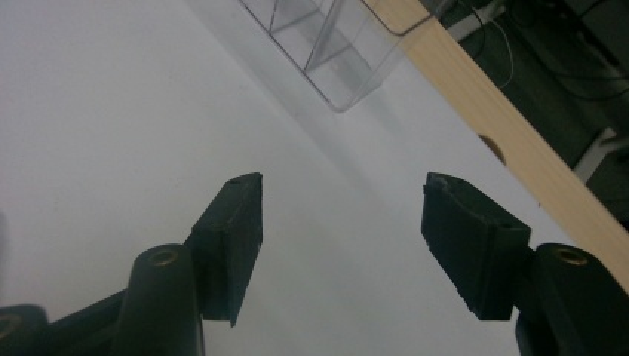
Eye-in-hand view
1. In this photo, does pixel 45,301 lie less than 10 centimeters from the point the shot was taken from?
No
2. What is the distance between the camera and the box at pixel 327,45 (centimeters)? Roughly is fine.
23 centimeters
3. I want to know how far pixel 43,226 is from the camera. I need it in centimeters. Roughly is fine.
17 centimeters
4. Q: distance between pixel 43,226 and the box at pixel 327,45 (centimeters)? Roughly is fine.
20 centimeters
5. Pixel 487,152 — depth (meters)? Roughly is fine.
0.28 meters
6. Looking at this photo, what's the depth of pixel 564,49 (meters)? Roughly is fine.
1.53 meters
